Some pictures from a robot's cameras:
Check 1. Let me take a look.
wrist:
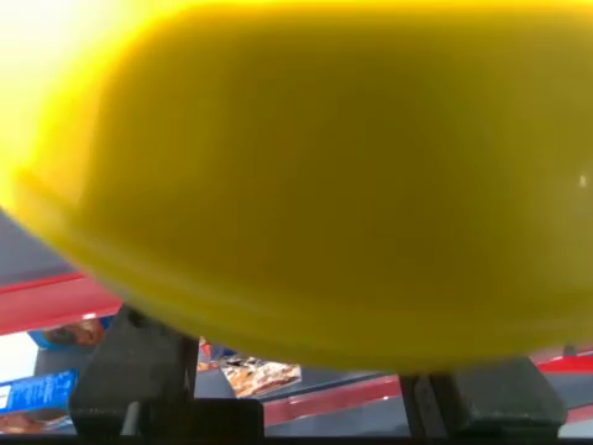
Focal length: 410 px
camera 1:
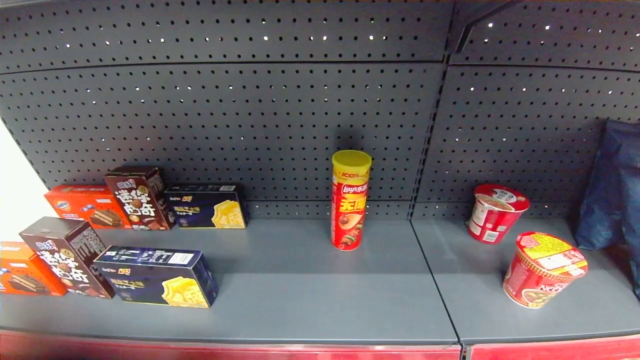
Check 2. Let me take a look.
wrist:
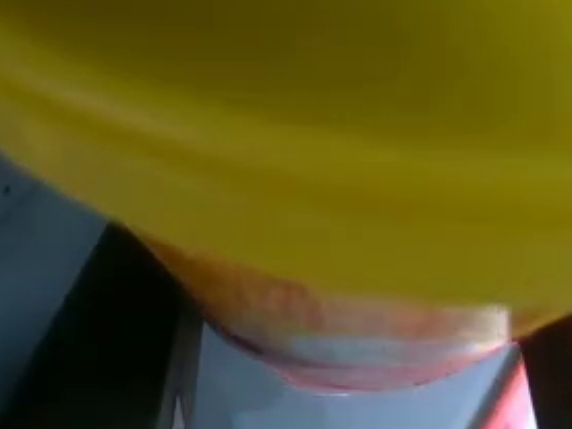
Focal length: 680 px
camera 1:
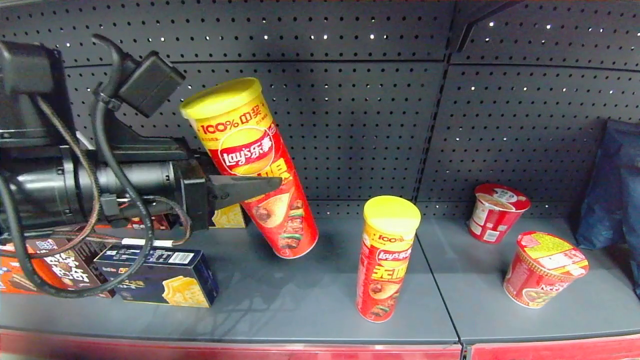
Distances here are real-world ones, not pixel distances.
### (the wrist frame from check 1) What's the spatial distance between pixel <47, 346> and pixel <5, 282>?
The distance is about 0.445 metres.

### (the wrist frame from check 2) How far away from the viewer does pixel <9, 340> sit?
Estimated at 0.368 metres.

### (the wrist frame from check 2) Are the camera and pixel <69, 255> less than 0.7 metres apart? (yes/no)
Yes.

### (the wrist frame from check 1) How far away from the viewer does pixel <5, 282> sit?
Its depth is about 0.273 metres.

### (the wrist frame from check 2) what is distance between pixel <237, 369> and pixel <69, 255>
About 0.119 metres.

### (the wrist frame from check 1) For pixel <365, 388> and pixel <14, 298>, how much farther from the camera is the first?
It's 0.361 metres deeper.

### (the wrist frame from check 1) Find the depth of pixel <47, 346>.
Approximately 0.632 metres.

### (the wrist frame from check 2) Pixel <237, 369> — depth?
The camera is 0.358 metres from pixel <237, 369>.

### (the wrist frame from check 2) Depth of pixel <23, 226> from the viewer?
Looks like 0.402 metres.

